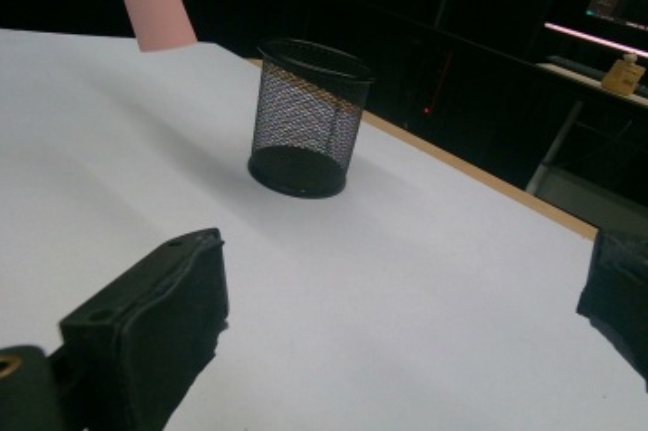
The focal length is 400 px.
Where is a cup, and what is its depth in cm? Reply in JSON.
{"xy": [303, 116], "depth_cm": 27.5}
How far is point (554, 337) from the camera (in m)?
0.249
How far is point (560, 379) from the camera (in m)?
0.219
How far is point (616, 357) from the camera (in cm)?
24.8
